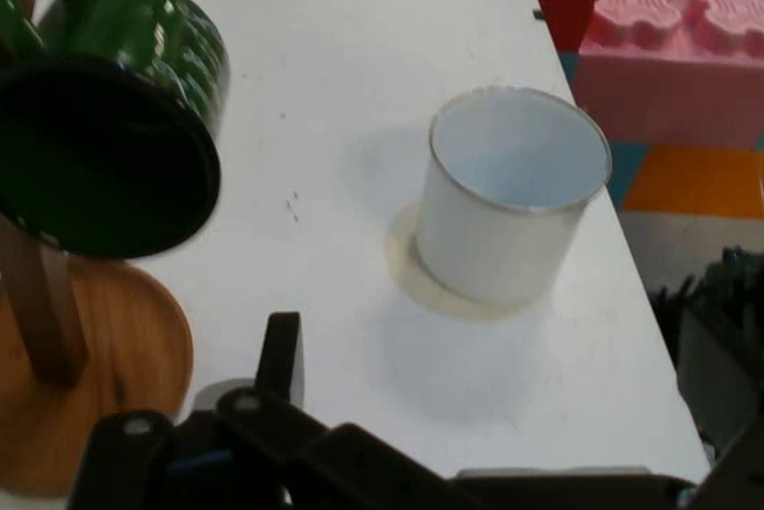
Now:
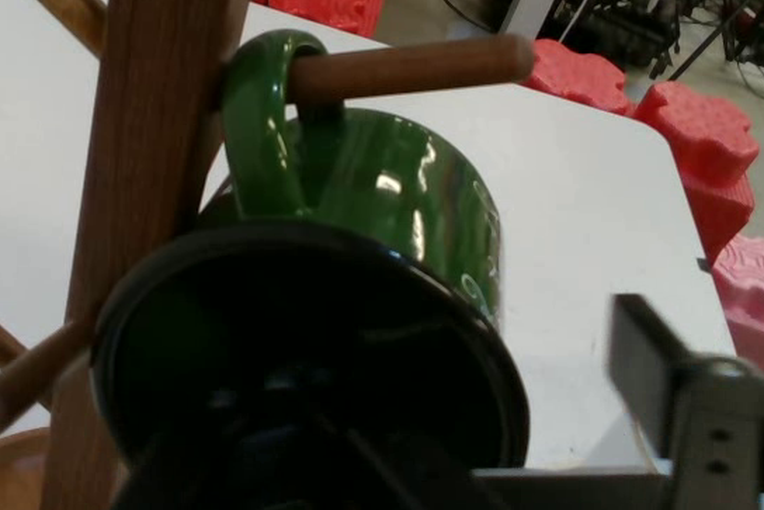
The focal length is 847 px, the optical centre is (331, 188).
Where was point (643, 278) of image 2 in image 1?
[487, 39]
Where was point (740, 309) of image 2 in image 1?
[631, 44]
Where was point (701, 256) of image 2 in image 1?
[536, 7]
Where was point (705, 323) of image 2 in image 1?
[541, 66]
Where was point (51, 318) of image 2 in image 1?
hidden
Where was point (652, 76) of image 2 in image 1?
out of view
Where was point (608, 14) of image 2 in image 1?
out of view
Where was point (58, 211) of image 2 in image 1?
out of view
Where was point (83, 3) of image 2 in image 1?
out of view
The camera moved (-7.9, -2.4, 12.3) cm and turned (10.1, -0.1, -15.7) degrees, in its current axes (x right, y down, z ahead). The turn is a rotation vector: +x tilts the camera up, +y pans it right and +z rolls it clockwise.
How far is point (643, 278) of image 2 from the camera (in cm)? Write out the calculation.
In image 1: (487, 39)
Lens distortion: small
Corrected for the turn = (487, 39) rotated by (-10.1, 0.1, 15.7) degrees = (501, 235)
Disparity in x = 501 - 643 = -142 px
Pixels from centre = 501 - 331 = 170 px
Depth = (focal length * move right - pixels from centre * move ahead) / disparity = (847 * (-7.9) - 170 * 12.3) / (-142) = (-6691.3 - 2091) / (-142) = -8782.3 / (-142) = 61.8 cm
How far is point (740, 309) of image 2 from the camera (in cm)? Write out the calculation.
In image 1: (631, 44)
Lens distortion: small
Corrected for the turn = (631, 44) rotated by (-10.1, 0.1, 15.7) degrees = (638, 279)
Disparity in x = 638 - 740 = -102 px
Pixels from centre = 638 - 331 = 307 px
Depth = (focal length * move right - pixels from centre * move ahead) / disparity = (847 * (-7.9) - 307 * 12.3) / (-102) = (-6691.3 - 3776.1) / (-102) = -10467.4 / (-102) = 102.6 cm
